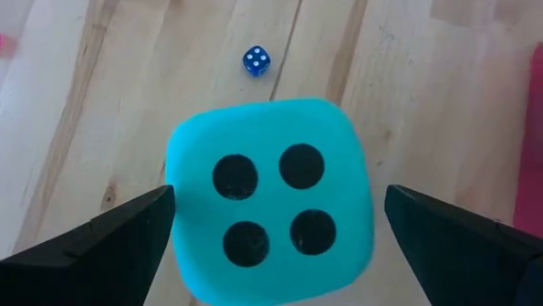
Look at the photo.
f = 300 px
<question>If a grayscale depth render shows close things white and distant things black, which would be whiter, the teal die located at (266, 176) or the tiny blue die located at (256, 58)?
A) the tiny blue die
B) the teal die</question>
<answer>B</answer>
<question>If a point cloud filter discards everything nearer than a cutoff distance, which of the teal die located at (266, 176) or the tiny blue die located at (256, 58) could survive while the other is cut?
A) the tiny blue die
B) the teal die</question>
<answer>A</answer>
